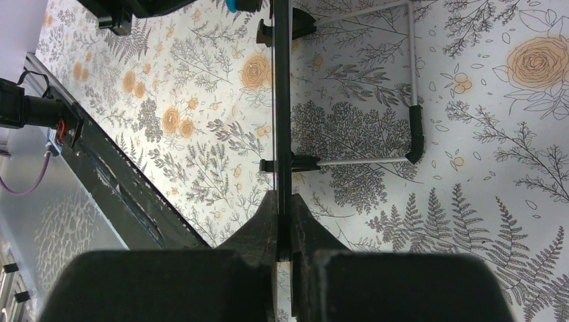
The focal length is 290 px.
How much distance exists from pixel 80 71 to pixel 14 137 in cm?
39.6

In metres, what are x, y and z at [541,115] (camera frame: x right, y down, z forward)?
(0.193, -0.038, 0.219)

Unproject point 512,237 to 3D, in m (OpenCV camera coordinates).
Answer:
(0.177, 0.057, 0.226)

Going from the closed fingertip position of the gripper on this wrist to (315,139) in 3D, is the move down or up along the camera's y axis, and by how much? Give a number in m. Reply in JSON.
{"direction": "up", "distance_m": 0.045}

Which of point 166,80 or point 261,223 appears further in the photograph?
point 166,80

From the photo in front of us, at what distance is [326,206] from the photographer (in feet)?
1.02

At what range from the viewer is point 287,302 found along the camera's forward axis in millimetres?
326

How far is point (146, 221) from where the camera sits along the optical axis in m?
0.47

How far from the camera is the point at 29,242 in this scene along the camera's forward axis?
732mm

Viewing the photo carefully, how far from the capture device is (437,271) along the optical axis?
3.3cm

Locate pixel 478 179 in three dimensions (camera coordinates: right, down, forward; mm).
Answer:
(159, 12, 239)

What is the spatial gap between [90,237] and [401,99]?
0.61 metres

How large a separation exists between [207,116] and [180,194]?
0.406 ft

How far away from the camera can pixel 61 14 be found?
67.9 centimetres

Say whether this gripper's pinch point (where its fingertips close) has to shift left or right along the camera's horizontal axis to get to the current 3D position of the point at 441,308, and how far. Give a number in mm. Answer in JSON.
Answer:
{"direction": "right", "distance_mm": 17}

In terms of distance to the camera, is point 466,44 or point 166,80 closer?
point 466,44

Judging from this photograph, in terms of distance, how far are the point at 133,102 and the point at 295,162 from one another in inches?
14.17

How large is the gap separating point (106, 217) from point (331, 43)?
0.50m

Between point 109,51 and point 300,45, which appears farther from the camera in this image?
point 109,51

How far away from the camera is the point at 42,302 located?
0.68 meters

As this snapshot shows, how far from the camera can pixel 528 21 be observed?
0.23 meters

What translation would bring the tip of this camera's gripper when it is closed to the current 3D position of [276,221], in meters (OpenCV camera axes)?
(-0.003, 0.003, -0.045)

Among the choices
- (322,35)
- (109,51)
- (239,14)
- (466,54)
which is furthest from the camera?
(109,51)

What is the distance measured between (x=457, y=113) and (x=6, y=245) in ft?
3.72

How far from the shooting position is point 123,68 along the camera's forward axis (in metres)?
0.53

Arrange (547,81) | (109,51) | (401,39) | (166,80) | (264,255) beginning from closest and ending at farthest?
1. (264,255)
2. (547,81)
3. (401,39)
4. (166,80)
5. (109,51)

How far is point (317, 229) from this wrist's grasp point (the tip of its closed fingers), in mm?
56
